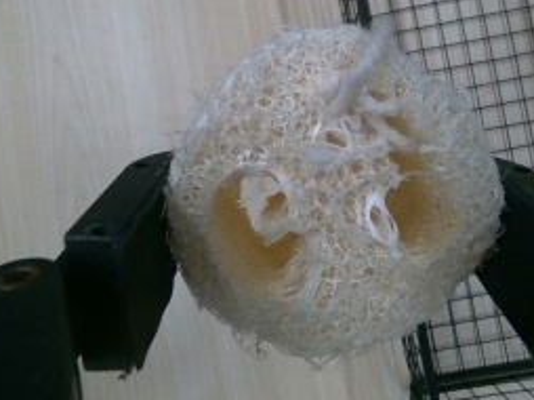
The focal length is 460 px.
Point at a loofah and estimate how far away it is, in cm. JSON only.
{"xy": [333, 192], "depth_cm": 7.3}
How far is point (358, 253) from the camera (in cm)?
7.3
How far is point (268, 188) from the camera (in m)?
0.074
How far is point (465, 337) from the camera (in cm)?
26.0
